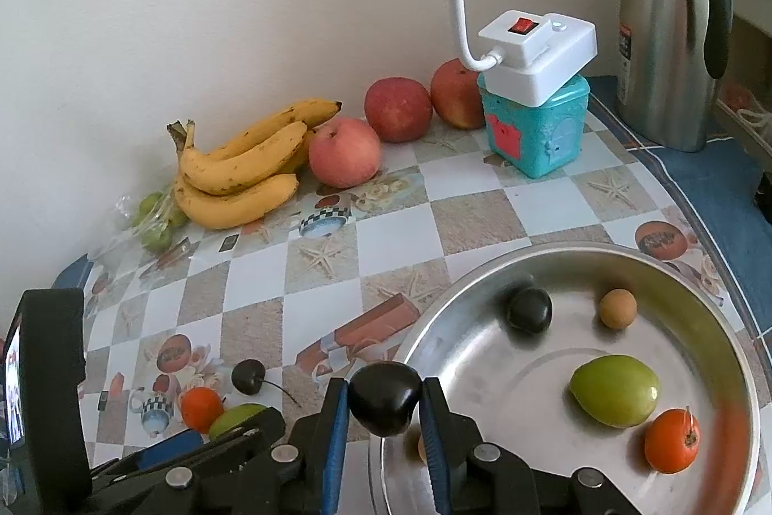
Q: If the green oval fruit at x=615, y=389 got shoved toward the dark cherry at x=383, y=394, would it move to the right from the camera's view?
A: no
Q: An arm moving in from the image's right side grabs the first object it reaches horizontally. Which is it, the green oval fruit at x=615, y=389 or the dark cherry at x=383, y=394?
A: the green oval fruit
